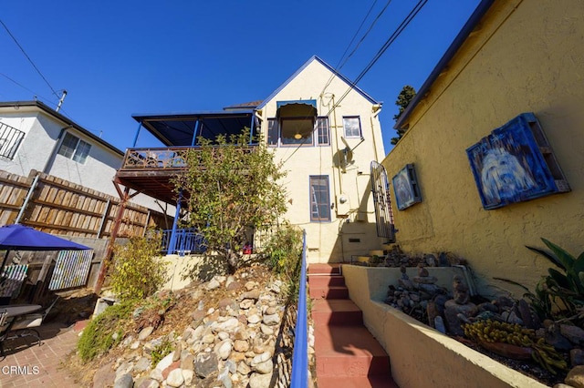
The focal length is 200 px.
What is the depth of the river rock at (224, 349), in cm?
329.1
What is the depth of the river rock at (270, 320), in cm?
370.1
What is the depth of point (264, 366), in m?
2.913
